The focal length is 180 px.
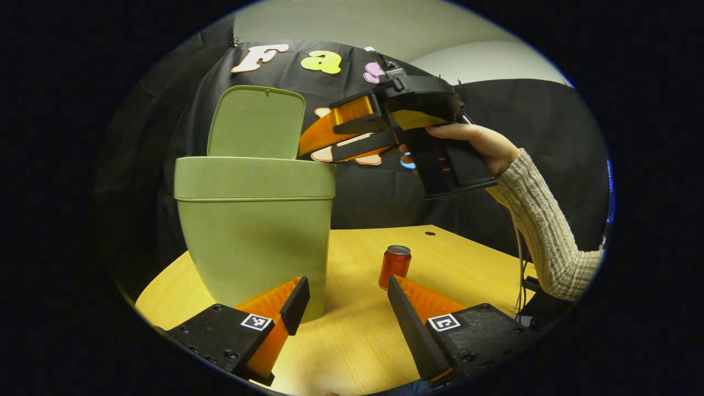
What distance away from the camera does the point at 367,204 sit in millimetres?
813

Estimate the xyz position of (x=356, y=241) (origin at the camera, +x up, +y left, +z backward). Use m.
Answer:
(-0.181, -0.022, -0.641)

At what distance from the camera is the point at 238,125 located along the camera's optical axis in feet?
0.803

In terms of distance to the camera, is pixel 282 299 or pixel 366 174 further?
pixel 366 174

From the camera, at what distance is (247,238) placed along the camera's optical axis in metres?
0.150

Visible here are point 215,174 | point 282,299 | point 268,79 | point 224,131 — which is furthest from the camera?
point 268,79

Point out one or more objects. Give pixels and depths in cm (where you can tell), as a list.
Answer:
- wood-grain counter (467, 264): 48.2 cm
- glossy metal can (394, 267): 32.2 cm
- ribbed knit sleeve (542, 220)
- green bin (256, 220): 15.1 cm
- lid (257, 122): 26.6 cm

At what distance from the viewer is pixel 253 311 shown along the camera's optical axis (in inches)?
2.77

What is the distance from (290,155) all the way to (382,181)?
22.09 inches

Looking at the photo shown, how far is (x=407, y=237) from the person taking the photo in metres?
0.718

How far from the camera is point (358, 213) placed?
0.806 m

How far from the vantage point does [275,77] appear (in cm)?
57.5

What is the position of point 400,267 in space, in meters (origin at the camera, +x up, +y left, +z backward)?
(-0.158, -0.102, -0.321)

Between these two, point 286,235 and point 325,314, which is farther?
point 325,314

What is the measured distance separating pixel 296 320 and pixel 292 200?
0.126 meters

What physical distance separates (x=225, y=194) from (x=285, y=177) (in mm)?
61

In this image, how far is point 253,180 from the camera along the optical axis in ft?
0.463

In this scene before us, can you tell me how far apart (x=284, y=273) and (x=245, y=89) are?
0.358 m
